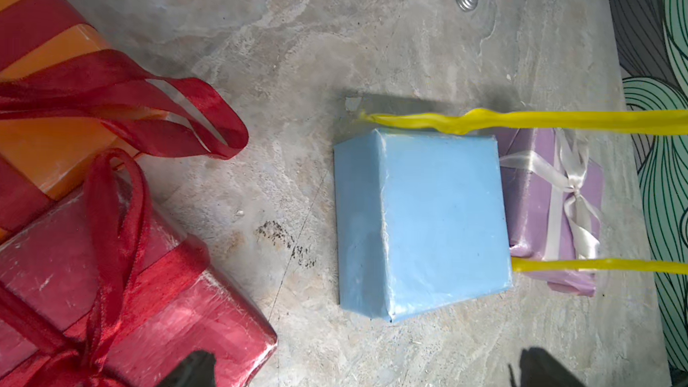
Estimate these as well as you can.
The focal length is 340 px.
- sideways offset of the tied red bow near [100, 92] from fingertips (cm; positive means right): -13
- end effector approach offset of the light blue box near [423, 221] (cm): 15
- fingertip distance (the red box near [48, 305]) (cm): 16
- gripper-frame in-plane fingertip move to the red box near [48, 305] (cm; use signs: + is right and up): (-14, -3)
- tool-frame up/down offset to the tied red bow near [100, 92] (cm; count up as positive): 4
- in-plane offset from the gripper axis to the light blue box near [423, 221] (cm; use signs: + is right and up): (4, -6)
